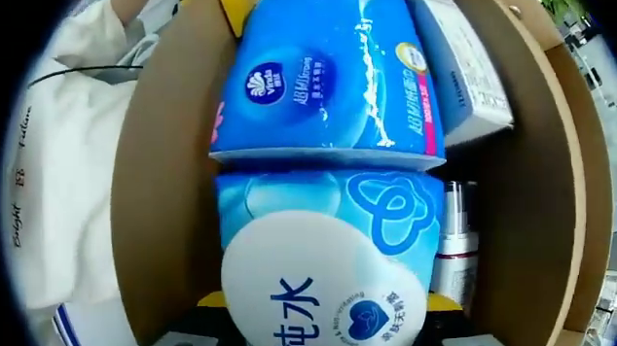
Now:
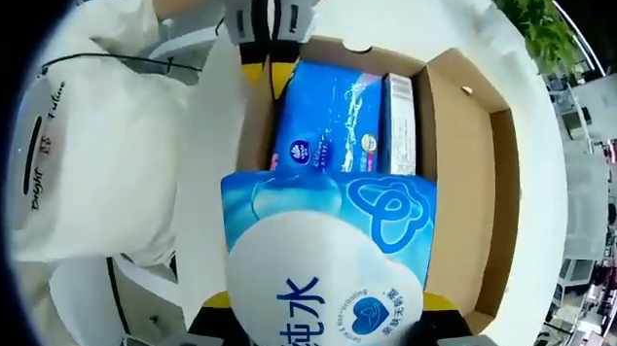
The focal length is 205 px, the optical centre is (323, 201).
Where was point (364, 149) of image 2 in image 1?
[406, 65]
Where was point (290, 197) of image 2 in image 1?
moved
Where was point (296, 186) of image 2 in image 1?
moved
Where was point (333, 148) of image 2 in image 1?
[338, 64]
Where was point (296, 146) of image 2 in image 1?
[257, 75]
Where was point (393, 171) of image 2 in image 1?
[476, 105]
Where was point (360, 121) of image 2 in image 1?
[385, 27]
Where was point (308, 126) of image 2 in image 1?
[281, 42]
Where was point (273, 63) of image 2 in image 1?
out of view
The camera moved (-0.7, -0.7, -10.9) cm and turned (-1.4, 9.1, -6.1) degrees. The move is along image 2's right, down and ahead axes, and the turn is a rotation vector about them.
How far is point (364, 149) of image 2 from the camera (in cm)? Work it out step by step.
In image 1: (406, 65)
Lens distortion: too large to triangulate
Depth by eye ~ 17.8 cm
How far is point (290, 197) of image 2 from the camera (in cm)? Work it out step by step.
In image 1: it moved, so can't triangulate
Depth by eye ~ 7.7 cm
